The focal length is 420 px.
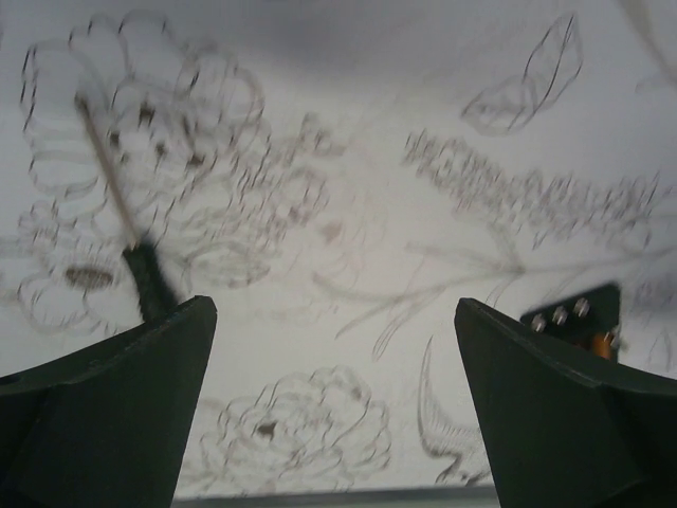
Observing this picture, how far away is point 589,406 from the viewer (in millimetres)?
70

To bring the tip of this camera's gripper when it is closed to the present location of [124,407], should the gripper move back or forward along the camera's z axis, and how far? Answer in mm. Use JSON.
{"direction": "back", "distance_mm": 61}

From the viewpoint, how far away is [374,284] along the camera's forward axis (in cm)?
24.7

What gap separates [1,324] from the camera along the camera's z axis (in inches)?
8.68

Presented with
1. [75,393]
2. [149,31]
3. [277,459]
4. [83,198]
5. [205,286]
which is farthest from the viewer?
[277,459]

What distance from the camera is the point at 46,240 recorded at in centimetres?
20.4

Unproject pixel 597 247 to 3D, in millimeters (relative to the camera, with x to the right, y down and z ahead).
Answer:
(164, -5, 261)

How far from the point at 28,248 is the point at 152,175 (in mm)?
75

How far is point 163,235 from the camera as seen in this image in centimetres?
21.2

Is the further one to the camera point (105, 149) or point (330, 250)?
point (330, 250)

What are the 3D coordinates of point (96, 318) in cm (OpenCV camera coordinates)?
(-13.4, 3.5, 22.8)

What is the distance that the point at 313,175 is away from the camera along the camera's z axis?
211 millimetres

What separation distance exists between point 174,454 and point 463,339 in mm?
97

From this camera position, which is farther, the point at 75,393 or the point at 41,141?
the point at 41,141

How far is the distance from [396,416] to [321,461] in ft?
0.225

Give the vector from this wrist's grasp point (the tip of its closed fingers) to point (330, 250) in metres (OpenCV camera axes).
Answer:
(0.002, -0.021, 0.082)

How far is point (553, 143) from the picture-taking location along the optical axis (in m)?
0.223

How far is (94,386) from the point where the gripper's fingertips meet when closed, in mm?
82

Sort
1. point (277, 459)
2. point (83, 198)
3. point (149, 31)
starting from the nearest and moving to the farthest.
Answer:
point (149, 31), point (83, 198), point (277, 459)

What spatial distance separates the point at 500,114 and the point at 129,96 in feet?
0.584

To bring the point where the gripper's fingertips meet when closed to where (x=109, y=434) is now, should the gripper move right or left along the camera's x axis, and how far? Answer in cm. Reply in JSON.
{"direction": "left", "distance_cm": 4.1}

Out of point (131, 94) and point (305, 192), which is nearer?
point (131, 94)

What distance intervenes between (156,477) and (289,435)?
0.204m

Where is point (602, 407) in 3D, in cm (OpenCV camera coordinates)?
(4.3, 2.5, 6.7)

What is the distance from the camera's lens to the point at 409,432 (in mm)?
314

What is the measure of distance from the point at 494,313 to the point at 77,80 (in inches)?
7.48

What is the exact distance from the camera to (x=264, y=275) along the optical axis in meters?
0.232
